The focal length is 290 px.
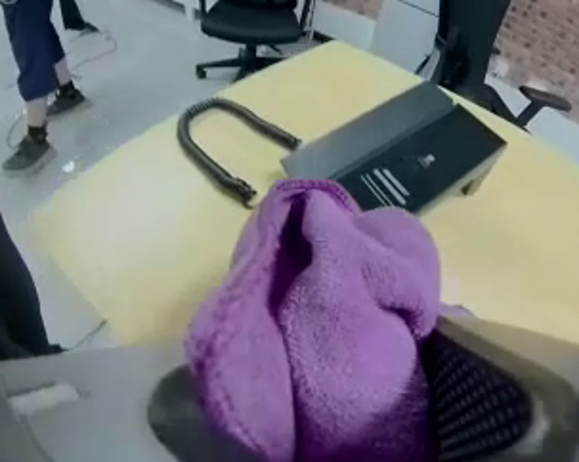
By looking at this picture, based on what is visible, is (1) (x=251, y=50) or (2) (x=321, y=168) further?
(1) (x=251, y=50)

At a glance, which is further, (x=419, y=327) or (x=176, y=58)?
(x=176, y=58)

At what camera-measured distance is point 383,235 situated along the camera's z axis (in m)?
0.095

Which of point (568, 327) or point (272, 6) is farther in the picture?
point (272, 6)

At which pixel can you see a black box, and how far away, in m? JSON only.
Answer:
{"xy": [394, 153], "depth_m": 0.232}

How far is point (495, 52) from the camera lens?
97.1 centimetres

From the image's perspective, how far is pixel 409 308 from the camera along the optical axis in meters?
0.082

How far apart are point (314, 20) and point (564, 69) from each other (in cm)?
197.7

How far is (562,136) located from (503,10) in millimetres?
1539

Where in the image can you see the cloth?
(316, 340)

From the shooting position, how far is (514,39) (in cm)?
117.1

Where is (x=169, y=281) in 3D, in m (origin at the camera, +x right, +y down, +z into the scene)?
(-0.089, 0.038, 0.219)

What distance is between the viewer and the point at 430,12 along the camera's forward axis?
3.415 feet

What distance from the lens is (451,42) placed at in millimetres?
843

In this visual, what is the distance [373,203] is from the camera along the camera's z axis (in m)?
0.223

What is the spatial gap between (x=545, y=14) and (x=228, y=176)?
2061 millimetres

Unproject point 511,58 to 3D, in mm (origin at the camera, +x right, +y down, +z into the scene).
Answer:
(1395, -1094, 1265)

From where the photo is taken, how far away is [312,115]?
1.150ft

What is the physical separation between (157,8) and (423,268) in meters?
3.282
